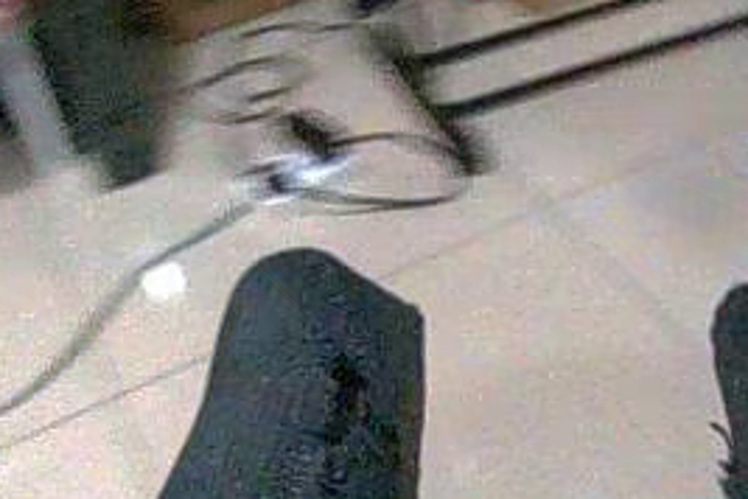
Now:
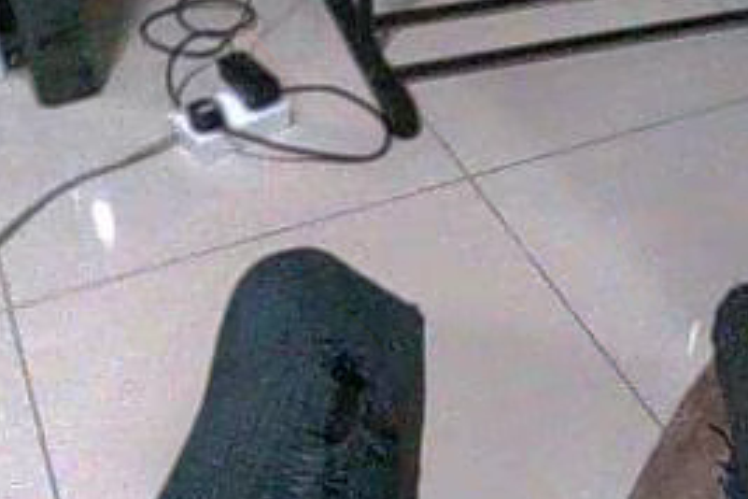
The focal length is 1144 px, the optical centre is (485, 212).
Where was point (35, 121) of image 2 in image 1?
[106, 206]
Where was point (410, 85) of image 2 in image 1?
[472, 120]
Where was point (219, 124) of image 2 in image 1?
[289, 185]
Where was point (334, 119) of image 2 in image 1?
[403, 164]
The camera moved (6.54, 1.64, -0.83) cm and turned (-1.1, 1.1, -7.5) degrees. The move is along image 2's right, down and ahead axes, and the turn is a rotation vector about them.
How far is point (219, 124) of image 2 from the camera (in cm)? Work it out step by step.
Same point in image 1: (289, 185)
Lens distortion: small
Corrected for the turn = (289, 185) rotated by (1.1, -1.1, 7.5) degrees = (273, 136)
Parallax in x = 273 - 219 = 54 px
Pixels from centre = 273 - 485 = -212 px
Depth = (focal length * move right - pixels from centre * move ahead) / parallax = (1144 * 6.54 - (-212) * (-0.83)) / 54 = (7481.76 - 175.96) / 54 = 7305.8 / 54 = 135.3 cm
